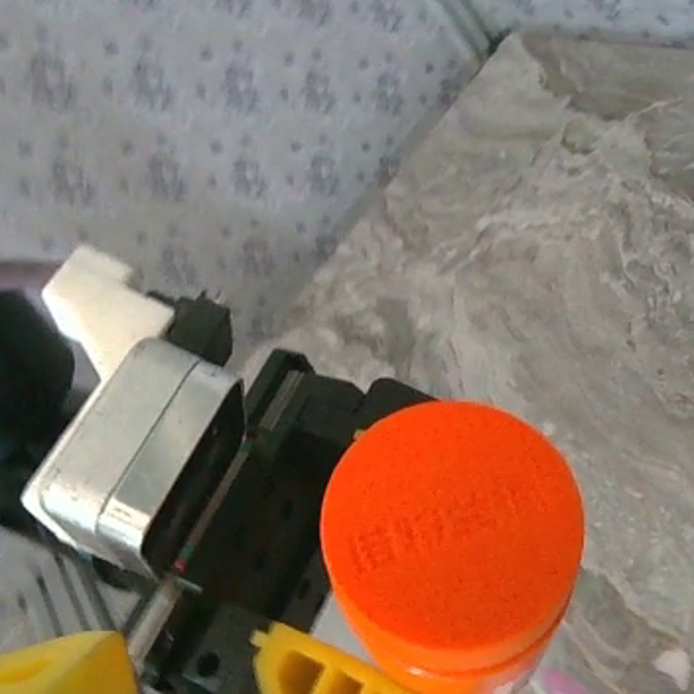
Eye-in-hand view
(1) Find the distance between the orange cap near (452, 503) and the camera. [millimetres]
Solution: approximately 145 mm
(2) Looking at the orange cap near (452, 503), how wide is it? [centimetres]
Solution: approximately 5 cm
